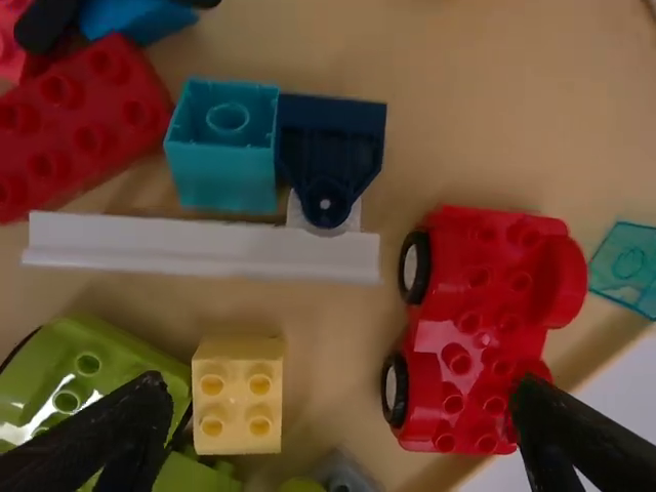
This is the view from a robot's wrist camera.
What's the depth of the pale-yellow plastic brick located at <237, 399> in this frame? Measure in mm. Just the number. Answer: 144
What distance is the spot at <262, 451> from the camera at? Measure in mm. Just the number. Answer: 152
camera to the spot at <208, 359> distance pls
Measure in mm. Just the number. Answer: 141
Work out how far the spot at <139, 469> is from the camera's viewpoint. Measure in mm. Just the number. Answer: 82
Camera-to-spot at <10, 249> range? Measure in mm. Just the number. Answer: 148
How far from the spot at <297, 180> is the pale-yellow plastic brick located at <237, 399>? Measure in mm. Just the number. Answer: 82
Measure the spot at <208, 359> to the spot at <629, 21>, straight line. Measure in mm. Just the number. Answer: 202
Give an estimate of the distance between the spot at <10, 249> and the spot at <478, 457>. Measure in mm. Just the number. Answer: 205
